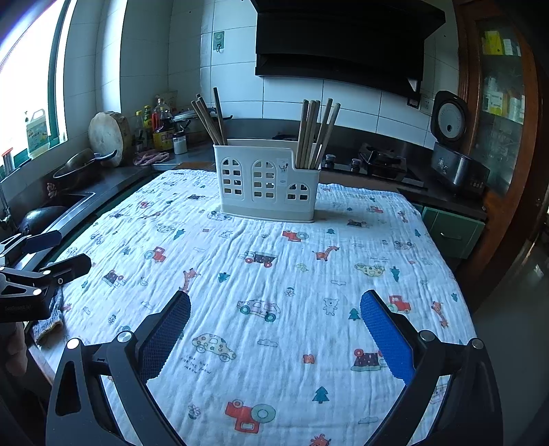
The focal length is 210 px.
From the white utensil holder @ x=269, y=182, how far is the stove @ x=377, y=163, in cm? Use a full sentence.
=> As the crow flies, the white utensil holder @ x=269, y=182 to the stove @ x=377, y=163 is 69.4 centimeters.
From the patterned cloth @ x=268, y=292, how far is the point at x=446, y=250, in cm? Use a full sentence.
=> As the crow flies, the patterned cloth @ x=268, y=292 to the point at x=446, y=250 is 88.6 centimeters.
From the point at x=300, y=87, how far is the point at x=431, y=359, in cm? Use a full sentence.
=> As the crow flies, the point at x=300, y=87 to the point at x=431, y=359 is 123.9 centimeters.
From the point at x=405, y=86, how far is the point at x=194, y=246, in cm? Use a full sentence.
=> As the crow flies, the point at x=405, y=86 to the point at x=194, y=246 is 123.1 centimeters.
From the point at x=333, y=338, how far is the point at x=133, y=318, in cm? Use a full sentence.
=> As the crow flies, the point at x=333, y=338 to the point at x=133, y=318 is 25.0 centimeters.
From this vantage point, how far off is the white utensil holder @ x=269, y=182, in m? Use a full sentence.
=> Looking through the camera, the white utensil holder @ x=269, y=182 is about 0.368 meters away.
